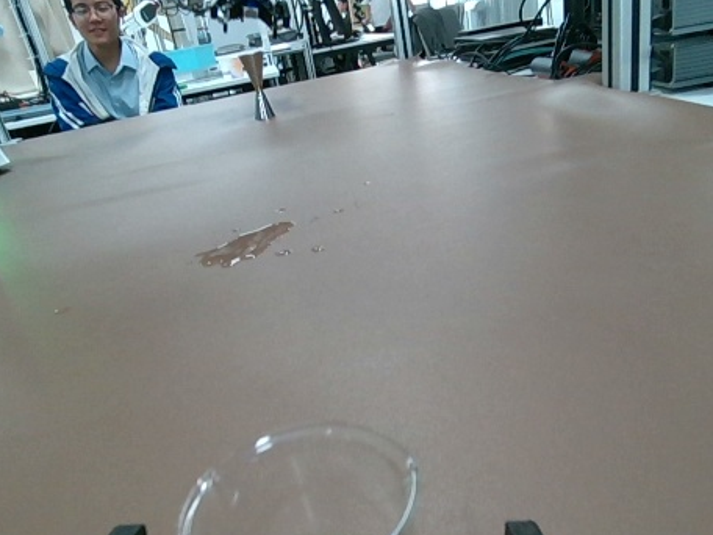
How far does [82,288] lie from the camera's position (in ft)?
1.484

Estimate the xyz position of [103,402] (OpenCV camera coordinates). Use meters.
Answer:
(-0.122, 0.065, 0.290)

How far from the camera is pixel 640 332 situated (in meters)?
0.261

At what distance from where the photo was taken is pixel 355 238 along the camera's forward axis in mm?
442

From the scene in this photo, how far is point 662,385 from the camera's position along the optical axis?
0.732 ft

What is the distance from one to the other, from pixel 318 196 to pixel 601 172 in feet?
0.816

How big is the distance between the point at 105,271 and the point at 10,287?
83mm

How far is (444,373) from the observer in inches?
10.19

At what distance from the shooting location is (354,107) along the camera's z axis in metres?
1.086

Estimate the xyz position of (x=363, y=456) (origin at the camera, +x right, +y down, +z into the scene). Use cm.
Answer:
(0.3, 7.0, 21.9)

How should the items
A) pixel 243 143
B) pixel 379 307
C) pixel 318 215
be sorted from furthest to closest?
1. pixel 243 143
2. pixel 318 215
3. pixel 379 307

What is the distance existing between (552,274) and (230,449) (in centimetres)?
19.6

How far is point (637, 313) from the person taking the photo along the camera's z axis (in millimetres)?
275

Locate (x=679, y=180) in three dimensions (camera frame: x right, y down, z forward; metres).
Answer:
(0.232, -0.062, 0.432)

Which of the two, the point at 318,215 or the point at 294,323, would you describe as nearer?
the point at 294,323

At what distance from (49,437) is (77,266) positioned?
26.5 cm

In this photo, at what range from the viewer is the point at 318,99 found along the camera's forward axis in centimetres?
128.8

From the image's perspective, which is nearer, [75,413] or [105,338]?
[75,413]

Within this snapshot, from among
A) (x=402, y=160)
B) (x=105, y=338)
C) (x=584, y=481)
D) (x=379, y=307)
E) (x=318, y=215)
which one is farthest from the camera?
(x=402, y=160)

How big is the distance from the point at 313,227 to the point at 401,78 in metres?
0.983

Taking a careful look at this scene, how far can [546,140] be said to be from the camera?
0.613 meters

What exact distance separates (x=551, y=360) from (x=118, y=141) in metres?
1.193

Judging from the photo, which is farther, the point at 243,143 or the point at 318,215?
the point at 243,143
